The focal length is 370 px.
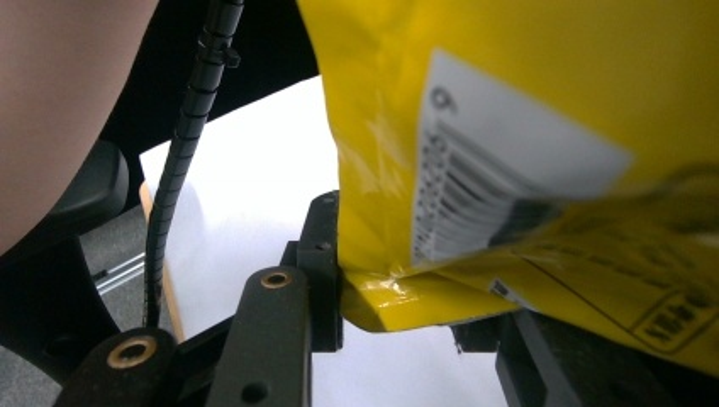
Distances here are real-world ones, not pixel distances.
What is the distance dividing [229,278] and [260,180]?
9.0 centimetres

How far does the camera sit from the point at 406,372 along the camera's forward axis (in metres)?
0.186

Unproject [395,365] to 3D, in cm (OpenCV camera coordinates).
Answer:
(1.9, 8.4, 18.9)

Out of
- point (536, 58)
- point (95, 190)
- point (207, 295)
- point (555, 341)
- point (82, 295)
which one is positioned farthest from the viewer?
point (82, 295)

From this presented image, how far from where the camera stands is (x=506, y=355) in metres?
0.075

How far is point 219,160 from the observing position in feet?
1.084

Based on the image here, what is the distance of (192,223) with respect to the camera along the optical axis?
0.286 metres

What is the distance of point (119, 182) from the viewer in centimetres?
22.7

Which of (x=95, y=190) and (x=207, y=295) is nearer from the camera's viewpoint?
(x=95, y=190)

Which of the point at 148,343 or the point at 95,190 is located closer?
the point at 148,343

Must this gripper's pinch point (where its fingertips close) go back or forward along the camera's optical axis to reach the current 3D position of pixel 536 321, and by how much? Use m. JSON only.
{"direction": "back", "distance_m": 0.049}

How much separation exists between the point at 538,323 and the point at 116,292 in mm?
1265

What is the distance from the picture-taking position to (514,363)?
0.240 feet

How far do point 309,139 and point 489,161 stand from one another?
29.2cm

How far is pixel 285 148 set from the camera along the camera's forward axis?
324 mm

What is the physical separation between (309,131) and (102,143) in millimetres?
157

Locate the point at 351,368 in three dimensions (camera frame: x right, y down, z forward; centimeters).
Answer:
(-0.4, 8.7, 19.2)

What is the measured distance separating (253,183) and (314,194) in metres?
0.056

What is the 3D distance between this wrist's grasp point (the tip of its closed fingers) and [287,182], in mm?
197

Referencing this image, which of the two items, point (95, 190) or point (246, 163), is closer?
point (95, 190)

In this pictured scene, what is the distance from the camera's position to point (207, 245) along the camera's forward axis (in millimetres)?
268

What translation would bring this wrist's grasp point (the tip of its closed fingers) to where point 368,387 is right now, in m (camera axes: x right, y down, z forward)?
(-0.004, 0.086, 0.072)

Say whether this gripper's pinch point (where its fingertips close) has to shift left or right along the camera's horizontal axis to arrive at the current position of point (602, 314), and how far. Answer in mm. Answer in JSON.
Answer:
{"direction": "right", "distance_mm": 28}

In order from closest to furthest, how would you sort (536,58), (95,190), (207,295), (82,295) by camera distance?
(536,58) < (95,190) < (207,295) < (82,295)

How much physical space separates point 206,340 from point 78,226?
193mm

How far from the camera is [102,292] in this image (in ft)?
3.506

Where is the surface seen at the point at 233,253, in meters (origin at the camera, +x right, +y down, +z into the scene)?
(-0.088, 0.035, 0.258)
